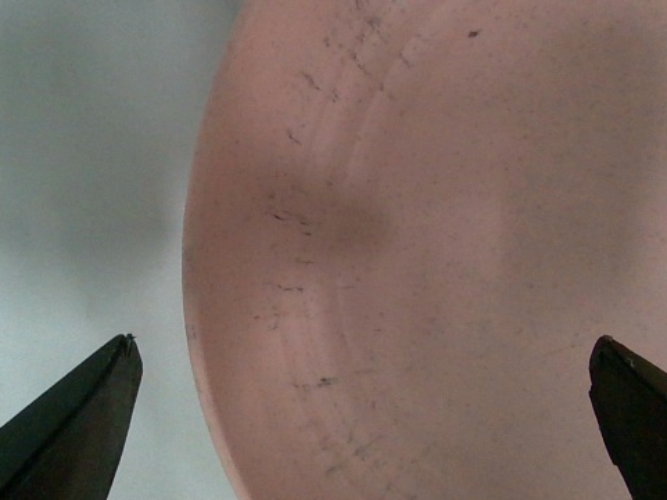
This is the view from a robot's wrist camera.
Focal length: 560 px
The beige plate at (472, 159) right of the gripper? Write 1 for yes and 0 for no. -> 1
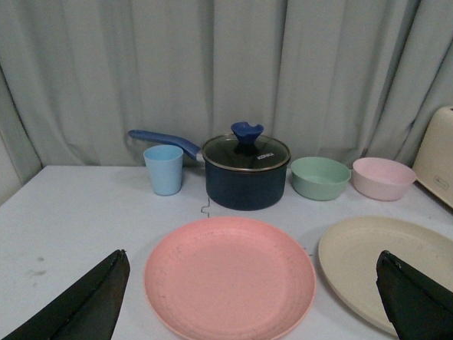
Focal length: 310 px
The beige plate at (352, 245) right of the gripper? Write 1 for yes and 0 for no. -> 1
